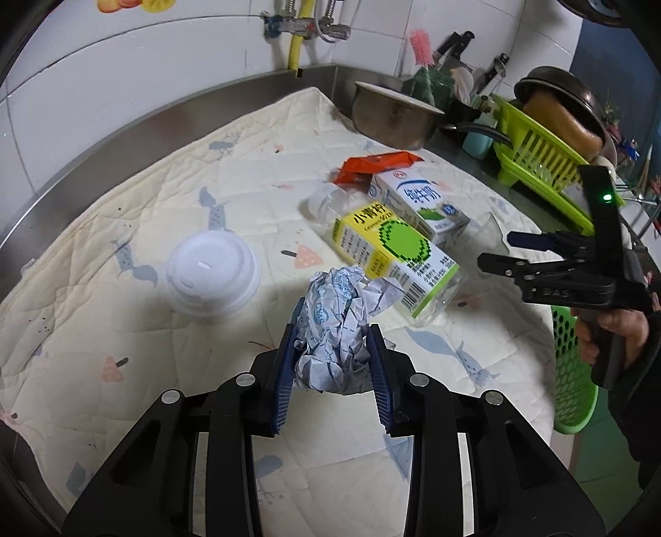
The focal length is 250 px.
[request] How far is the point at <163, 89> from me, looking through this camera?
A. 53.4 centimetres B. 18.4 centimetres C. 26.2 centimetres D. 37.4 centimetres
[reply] B
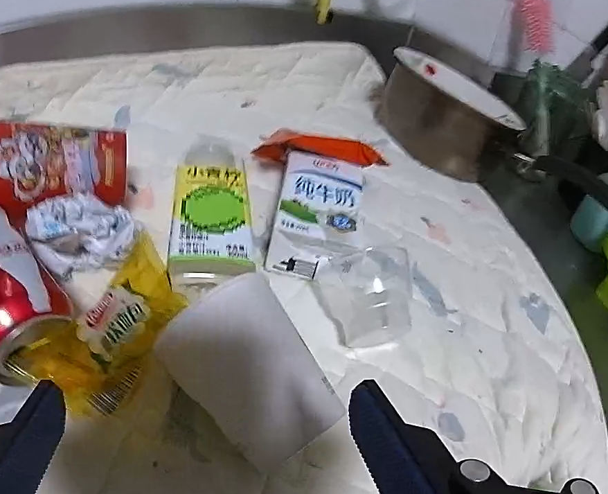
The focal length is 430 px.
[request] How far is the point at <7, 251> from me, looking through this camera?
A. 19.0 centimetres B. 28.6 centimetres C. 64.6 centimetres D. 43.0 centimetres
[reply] A
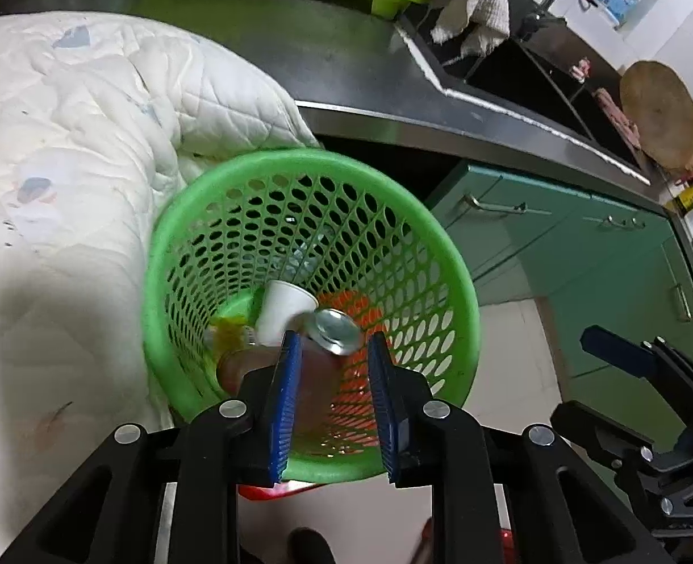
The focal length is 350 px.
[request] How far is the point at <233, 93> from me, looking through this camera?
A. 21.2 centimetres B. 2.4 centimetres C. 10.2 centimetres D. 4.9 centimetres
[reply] A
